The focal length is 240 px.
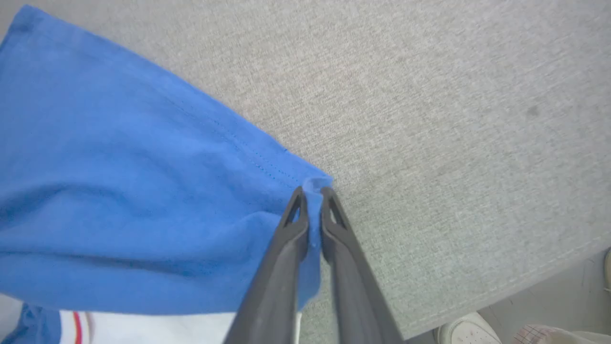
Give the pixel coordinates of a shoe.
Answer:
[468,329]

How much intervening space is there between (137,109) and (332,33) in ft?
0.429

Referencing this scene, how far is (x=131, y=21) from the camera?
0.169 meters

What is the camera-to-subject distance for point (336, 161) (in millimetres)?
129

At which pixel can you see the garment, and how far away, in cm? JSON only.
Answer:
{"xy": [120, 167], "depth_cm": 13.8}

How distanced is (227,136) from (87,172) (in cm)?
9.2

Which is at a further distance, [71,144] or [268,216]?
[71,144]

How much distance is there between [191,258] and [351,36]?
15.5cm

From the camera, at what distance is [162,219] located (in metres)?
0.131

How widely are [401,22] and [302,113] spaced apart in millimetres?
81

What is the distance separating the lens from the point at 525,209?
4.64 inches

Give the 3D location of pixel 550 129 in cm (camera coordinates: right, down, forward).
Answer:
(13.0, -2.2, 11.9)

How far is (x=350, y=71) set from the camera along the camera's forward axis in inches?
5.32

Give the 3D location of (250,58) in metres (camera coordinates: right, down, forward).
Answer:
(-0.034, -0.070, 0.144)

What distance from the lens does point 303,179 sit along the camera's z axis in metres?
0.122

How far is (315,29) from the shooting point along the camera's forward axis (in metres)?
0.143

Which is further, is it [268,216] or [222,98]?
[222,98]

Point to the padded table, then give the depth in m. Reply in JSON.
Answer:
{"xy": [453, 120], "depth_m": 0.126}

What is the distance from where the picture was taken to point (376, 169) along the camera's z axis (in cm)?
12.6

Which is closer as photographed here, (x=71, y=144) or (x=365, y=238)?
(x=365, y=238)
